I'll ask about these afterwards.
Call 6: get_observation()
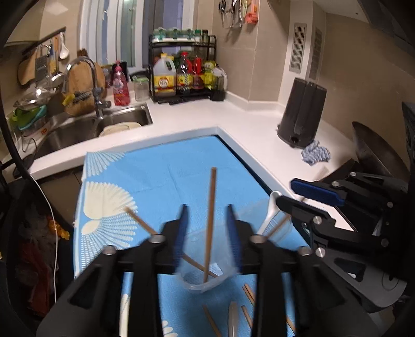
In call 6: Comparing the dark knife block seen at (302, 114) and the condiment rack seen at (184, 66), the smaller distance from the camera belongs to the dark knife block.
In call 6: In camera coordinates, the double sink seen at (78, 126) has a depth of sixty-seven centimetres.
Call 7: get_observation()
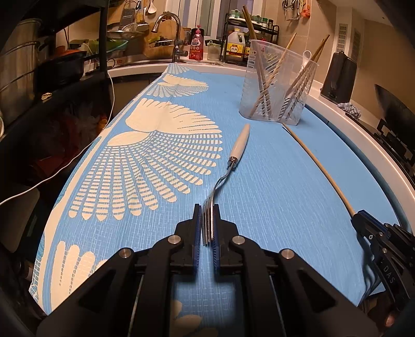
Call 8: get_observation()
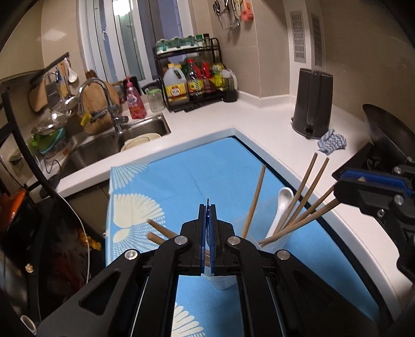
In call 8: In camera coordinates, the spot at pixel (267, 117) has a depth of sixty-five centimetres.
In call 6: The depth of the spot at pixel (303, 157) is forty-seven centimetres.
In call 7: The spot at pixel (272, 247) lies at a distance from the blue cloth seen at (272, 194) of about six centimetres.
